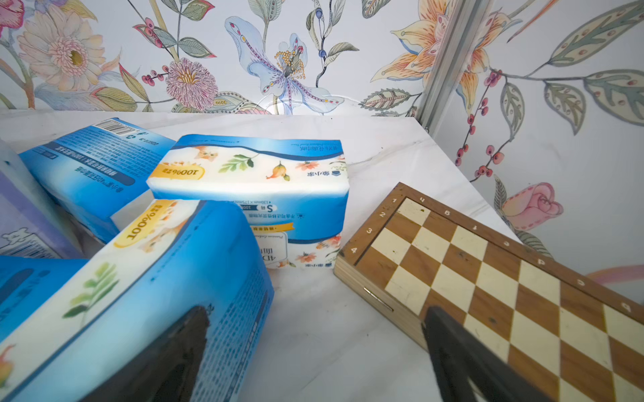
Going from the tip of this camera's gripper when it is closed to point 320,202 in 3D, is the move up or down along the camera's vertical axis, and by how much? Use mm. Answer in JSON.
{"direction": "up", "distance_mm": 45}

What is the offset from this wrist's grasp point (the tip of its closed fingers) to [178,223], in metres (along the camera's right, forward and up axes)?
(-0.063, 0.009, 0.037)

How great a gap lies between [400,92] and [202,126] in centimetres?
37.7

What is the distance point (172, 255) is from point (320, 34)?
0.412m

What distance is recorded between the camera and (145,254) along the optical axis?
0.092m

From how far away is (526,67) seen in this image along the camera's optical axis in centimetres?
29.5

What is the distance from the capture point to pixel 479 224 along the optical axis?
21.9 centimetres

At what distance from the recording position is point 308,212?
153 millimetres

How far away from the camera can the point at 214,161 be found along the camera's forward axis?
157mm

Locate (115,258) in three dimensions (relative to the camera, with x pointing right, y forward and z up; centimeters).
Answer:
(-8.0, 9.1, -2.5)

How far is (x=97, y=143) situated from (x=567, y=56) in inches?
19.47

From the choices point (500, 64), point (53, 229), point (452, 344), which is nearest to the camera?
point (452, 344)

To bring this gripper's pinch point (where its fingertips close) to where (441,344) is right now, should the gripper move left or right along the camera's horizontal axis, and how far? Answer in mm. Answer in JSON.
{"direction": "right", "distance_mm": 47}

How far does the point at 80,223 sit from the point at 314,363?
0.223 meters

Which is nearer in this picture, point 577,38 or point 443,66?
point 577,38

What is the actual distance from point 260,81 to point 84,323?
0.430m

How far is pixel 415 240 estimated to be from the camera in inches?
7.88

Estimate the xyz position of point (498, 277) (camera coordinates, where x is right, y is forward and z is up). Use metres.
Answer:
(0.146, 0.179, -0.063)

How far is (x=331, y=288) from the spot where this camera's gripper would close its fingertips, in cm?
10.6

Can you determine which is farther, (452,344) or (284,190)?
(284,190)

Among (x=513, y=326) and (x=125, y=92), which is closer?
(x=513, y=326)

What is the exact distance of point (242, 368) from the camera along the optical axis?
4.95 inches

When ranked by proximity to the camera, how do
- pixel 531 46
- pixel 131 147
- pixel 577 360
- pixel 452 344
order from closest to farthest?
pixel 452 344 < pixel 577 360 < pixel 131 147 < pixel 531 46

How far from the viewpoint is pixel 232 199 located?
0.144m

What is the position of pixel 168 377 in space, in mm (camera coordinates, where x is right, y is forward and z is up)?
(-49, 75, -58)

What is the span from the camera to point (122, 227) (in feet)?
0.526

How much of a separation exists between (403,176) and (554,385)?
9.04 inches
